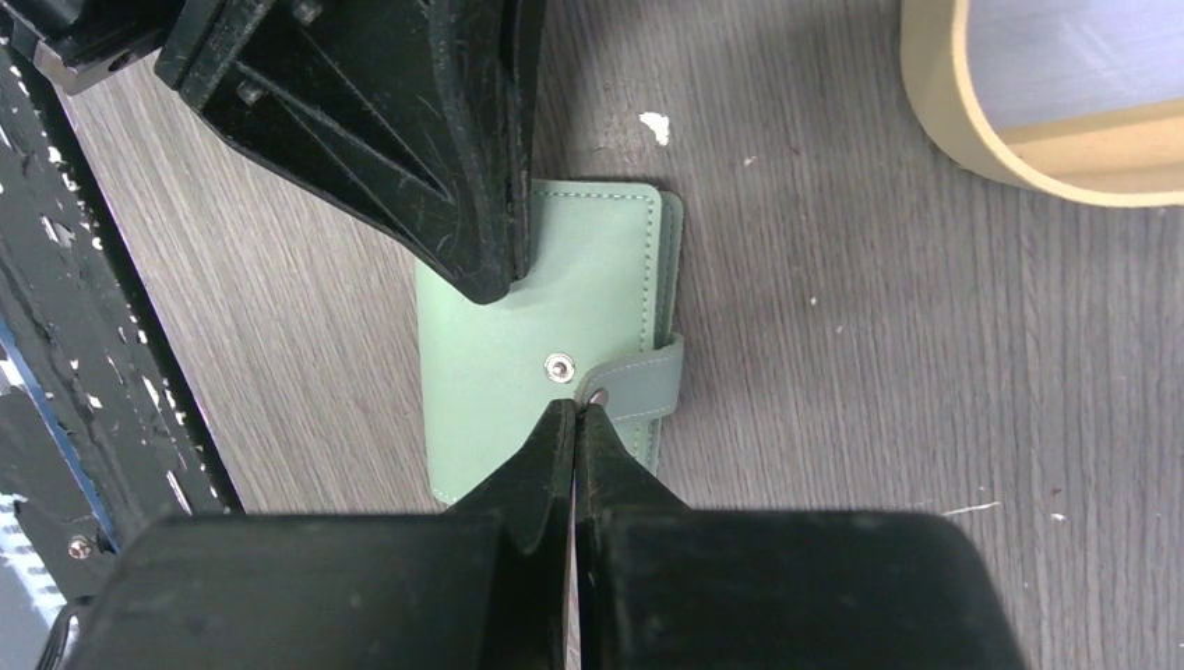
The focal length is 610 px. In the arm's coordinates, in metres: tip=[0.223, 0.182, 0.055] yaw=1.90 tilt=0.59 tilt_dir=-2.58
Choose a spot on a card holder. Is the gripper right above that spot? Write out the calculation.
Card holder: at (573, 338)
Going straight down, the gripper lands at: (587, 379)
Offset right in the picture: about -0.004 m
Offset up in the picture: about 0.012 m
Picture right, in the arm's axes = (cos(yaw), sin(yaw)) = (cos(1.90), sin(1.90)) = (-0.323, 0.946)
Picture up, in the arm's axes = (-sin(yaw), cos(yaw)) = (-0.946, -0.323)
Move = offset right * picture right + offset up * picture up = -0.004 * (-0.323, 0.946) + 0.012 * (-0.946, -0.323) = (-0.010, -0.008) m
Goal = tip + move = (0.223, 0.182) + (-0.010, -0.008) = (0.213, 0.174) m
Distance to move = sqrt((-0.010)^2 + (-0.008)^2) = 0.013 m
Lined up (within 0.02 m)? 0.013 < 0.02, so yes
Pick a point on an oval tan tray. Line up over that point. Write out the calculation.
Oval tan tray: at (1099, 159)
Going straight down, the gripper lands at: (587, 379)
Offset right in the picture: about 0.123 m
Offset up in the picture: about 0.062 m
Picture right, in the arm's axes = (cos(yaw), sin(yaw)) = (cos(1.90), sin(1.90)) = (-0.323, 0.946)
Picture up, in the arm's axes = (-sin(yaw), cos(yaw)) = (-0.946, -0.323)
Move = offset right * picture right + offset up * picture up = 0.123 * (-0.323, 0.946) + 0.062 * (-0.946, -0.323) = (-0.098, 0.096) m
Goal = tip + move = (0.223, 0.182) + (-0.098, 0.096) = (0.125, 0.278) m
Distance to move = sqrt((-0.098)^2 + 0.096^2) = 0.137 m
Lined up before the move (within 0.02 m)? 0.137 >= 0.02, so no
